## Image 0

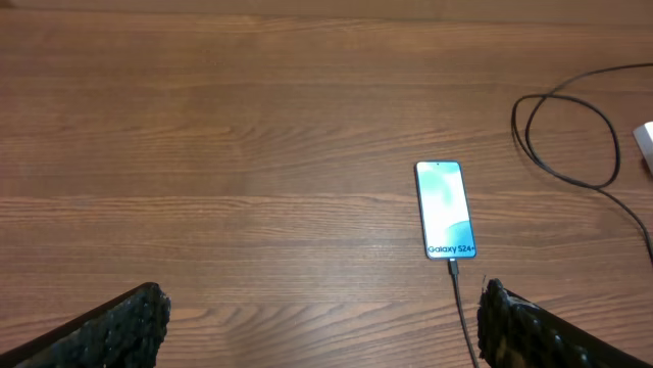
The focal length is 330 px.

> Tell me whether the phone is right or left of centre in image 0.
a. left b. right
b. right
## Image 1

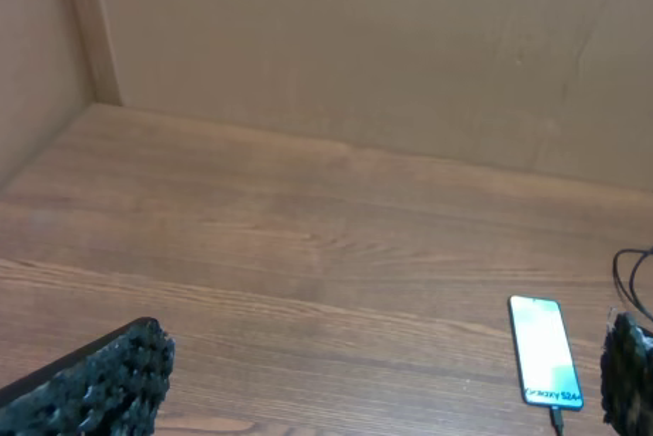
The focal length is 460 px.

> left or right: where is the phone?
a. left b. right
b. right
